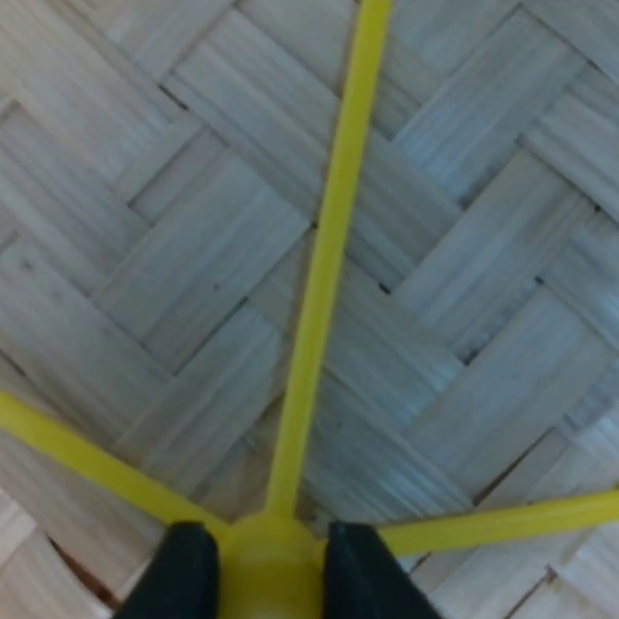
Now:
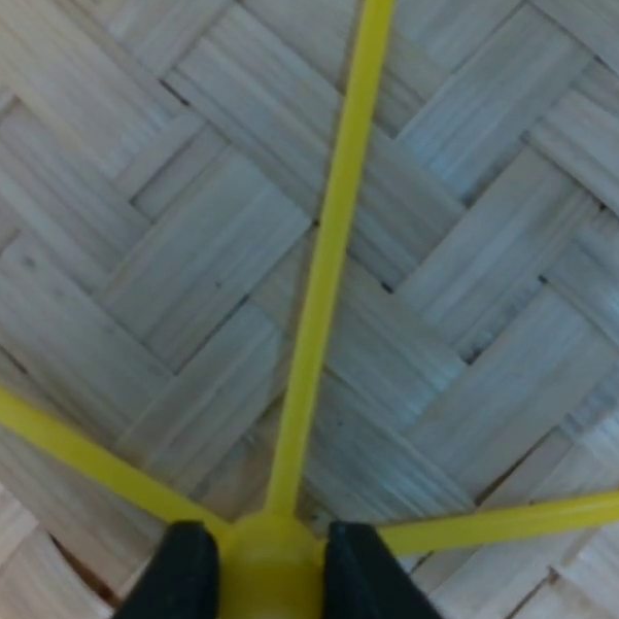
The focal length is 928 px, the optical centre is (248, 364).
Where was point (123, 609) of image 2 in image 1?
on the gripper
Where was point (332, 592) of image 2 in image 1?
on the gripper
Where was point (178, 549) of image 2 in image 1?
on the gripper
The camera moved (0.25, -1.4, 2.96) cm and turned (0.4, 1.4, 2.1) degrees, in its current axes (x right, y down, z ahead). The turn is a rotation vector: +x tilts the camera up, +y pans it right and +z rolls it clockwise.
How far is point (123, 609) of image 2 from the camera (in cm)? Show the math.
Same point in image 1: it moves with the camera, so can't triangulate
Depth: about 9.3 cm
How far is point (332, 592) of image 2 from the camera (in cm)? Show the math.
Same point in image 1: it moves with the camera, so can't triangulate
Depth: about 10.4 cm
